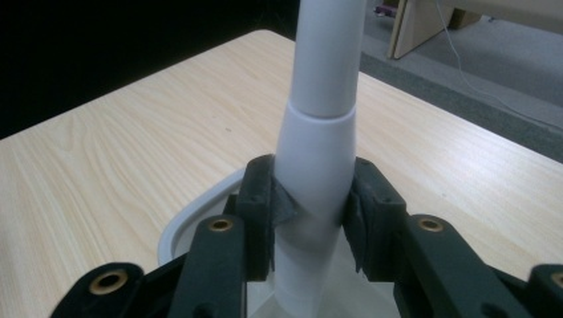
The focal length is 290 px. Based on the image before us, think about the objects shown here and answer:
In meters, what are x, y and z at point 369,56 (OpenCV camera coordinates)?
(0.527, -0.609, 1.706)

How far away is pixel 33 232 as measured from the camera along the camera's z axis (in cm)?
25.8

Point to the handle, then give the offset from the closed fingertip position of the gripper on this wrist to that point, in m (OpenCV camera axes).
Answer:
(318, 153), offset (0.001, -0.008, -0.033)

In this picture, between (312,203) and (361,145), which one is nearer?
(312,203)

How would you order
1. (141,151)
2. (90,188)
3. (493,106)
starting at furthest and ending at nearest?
(493,106), (141,151), (90,188)

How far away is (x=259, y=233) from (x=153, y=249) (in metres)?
0.20

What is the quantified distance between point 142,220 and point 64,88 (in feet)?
1.32

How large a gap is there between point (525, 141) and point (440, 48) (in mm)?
781

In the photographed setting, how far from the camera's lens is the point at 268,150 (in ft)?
1.00

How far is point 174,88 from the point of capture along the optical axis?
39.4 centimetres

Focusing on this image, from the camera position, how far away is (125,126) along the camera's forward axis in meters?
0.35

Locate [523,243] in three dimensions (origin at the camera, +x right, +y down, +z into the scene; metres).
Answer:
(0.197, 0.069, 0.233)

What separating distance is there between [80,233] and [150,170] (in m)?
0.08

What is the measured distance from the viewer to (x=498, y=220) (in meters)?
0.25

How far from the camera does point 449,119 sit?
0.33 metres

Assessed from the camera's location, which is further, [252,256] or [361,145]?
[361,145]

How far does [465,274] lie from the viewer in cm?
5.4

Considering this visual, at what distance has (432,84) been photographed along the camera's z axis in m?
1.51
